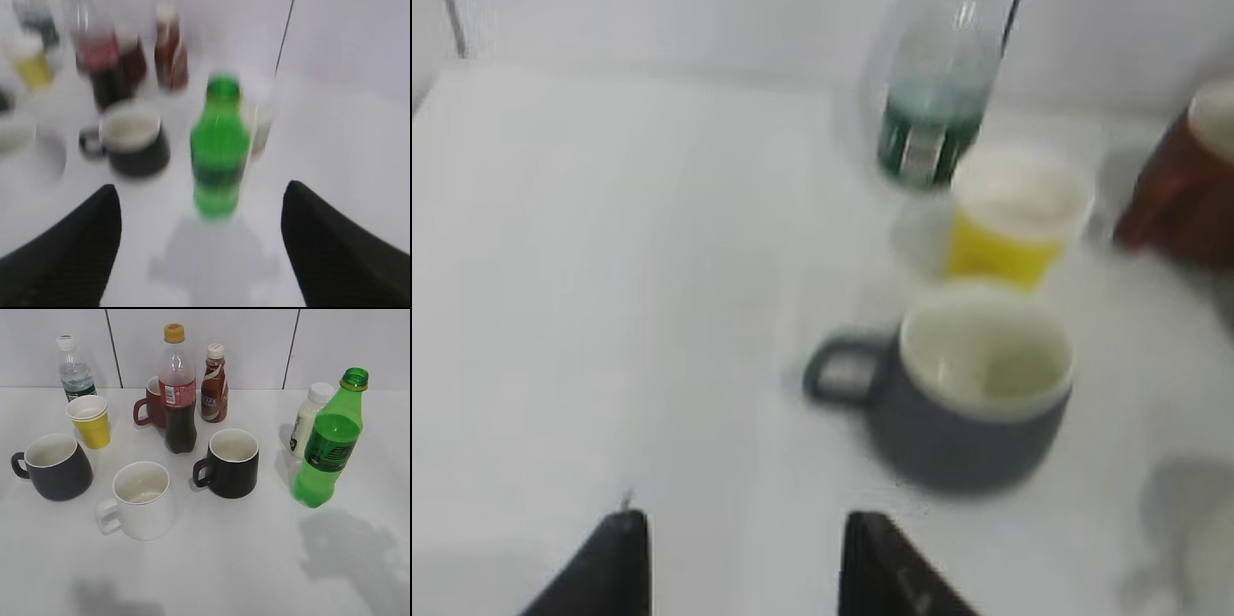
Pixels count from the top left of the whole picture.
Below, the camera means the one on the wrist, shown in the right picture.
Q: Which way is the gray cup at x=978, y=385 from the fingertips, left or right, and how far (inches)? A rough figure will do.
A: right: 5
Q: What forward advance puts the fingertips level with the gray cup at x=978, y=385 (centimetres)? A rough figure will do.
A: 31
